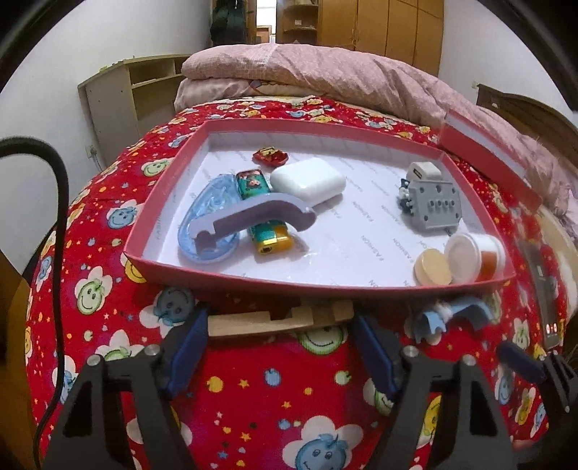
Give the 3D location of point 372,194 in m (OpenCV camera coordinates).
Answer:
(0.082, -0.046, 0.179)

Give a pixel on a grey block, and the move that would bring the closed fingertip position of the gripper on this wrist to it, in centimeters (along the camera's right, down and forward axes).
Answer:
(435, 203), offset (13.2, -7.2, 2.0)

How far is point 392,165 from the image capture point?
214 millimetres

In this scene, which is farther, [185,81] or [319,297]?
[185,81]

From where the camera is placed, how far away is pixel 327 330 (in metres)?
0.114

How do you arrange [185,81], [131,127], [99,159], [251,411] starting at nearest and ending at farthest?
[251,411] → [185,81] → [131,127] → [99,159]

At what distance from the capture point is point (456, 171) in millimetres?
180

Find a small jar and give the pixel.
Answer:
(473, 257)

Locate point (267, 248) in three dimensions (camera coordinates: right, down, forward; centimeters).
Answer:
(-0.8, 0.1, 13.6)

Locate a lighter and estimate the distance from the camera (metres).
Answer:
[267,231], 0.135 metres

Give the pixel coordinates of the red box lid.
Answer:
(484, 152)

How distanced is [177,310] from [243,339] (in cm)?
4.3

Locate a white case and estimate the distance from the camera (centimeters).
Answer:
[307,181], 15.1 centimeters

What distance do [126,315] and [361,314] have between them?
137 millimetres

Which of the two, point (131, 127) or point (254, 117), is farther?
point (131, 127)

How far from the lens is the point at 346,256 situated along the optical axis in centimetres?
14.0

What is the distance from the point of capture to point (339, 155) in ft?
0.704

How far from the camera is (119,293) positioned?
0.117 meters

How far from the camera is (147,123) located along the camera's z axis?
4.426 feet

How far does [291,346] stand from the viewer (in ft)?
0.354

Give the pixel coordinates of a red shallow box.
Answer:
(231, 275)

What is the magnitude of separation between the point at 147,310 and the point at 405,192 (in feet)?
0.708
